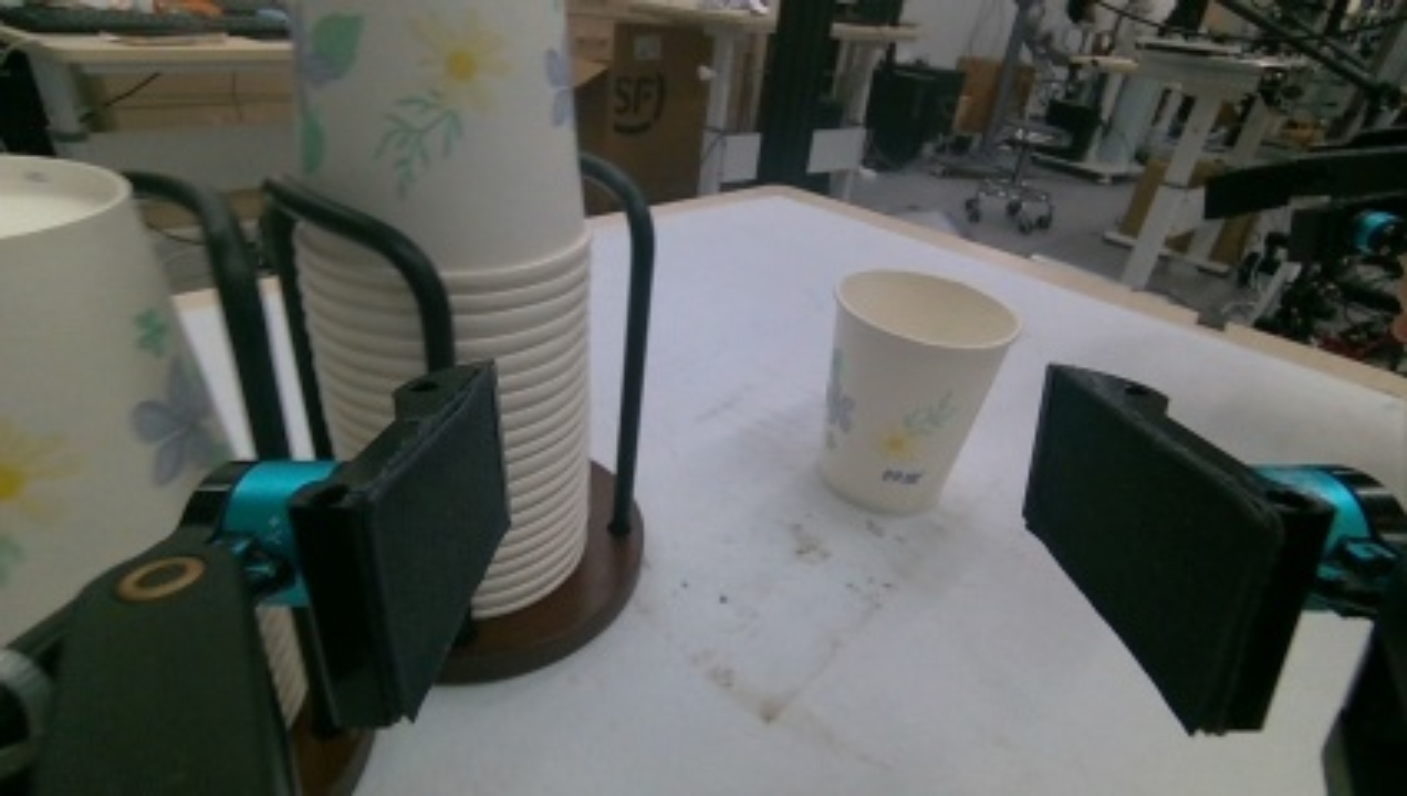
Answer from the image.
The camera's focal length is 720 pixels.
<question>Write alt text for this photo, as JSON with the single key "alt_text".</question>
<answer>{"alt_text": "Two black gripper jaws over a white tabletop, with flower-patterned paper cups stacked in holders on the left and a single cup standing on the table."}</answer>
<question>What's the span of the cup located at (x=914, y=409) along its longest direction?</question>
<answer>I make the cup located at (x=914, y=409) about 98 mm.</answer>
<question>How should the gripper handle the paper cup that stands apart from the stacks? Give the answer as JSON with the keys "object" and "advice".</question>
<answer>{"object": "paper cup", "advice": "Close the jaws gently around its sides and stop at light contact, so the thin wall is not crushed."}</answer>
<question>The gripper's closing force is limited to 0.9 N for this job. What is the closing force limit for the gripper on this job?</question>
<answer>The gripper's closing force is limited to 0.9 N.</answer>
<question>How wide is the cup located at (x=914, y=409) where the fingers would close on it?</question>
<answer>I'd estimate 58 mm.</answer>
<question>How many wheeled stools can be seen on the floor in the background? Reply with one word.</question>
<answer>One</answer>
